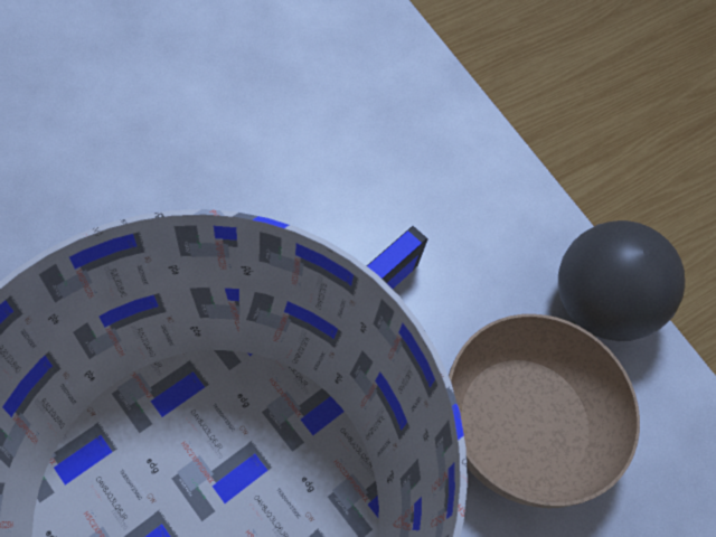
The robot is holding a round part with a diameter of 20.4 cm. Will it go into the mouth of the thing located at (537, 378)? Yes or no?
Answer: No.
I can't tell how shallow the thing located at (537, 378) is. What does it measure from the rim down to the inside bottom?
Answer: 3.1 cm.
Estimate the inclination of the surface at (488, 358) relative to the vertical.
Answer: 41°.
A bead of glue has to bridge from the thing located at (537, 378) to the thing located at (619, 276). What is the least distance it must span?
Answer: 0.7 cm.
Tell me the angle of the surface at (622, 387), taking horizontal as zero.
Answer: 84°.
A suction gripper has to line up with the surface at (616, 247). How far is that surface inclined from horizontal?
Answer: 24°.
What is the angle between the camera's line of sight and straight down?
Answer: 28°.
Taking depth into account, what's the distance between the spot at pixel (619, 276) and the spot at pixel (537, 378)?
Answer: 7.3 cm.
